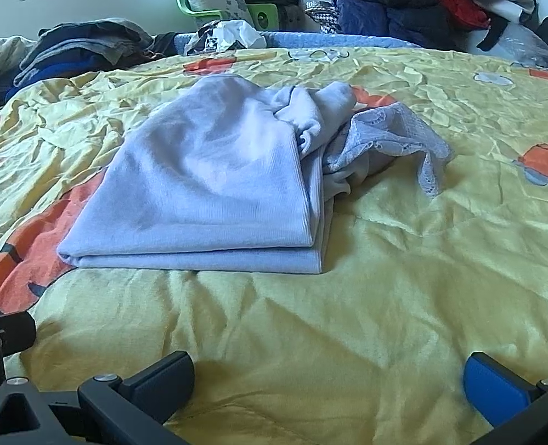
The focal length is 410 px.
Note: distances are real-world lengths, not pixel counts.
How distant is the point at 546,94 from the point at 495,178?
1.106ft

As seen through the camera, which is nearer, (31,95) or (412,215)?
(412,215)

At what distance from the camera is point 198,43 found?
2.863ft

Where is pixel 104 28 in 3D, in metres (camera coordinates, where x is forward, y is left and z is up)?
(0.716, 0.354, 0.397)

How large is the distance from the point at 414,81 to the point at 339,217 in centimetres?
35.3

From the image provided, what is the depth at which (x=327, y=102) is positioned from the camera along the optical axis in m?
0.27

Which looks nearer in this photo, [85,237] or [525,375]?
[525,375]

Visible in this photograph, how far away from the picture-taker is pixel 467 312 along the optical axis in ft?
0.51

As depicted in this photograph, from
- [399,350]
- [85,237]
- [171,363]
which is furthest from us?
[85,237]

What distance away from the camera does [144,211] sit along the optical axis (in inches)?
8.71

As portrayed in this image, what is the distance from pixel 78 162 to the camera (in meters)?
0.34

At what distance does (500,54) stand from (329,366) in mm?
1668

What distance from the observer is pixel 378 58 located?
611 mm

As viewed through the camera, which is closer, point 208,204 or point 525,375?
point 525,375

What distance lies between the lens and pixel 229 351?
154 millimetres

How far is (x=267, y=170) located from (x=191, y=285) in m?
0.07

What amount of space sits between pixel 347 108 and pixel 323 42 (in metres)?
0.62

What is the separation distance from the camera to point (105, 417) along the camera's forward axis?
70 millimetres

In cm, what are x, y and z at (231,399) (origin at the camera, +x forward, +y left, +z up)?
(13.6, 1.6, -6.2)

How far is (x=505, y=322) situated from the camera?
147mm

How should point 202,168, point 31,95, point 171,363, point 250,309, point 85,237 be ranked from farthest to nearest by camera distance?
point 31,95 → point 202,168 → point 85,237 → point 250,309 → point 171,363

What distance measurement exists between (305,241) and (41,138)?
40.6 cm

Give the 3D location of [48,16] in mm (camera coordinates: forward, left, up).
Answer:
(1720, 1220, 1097)
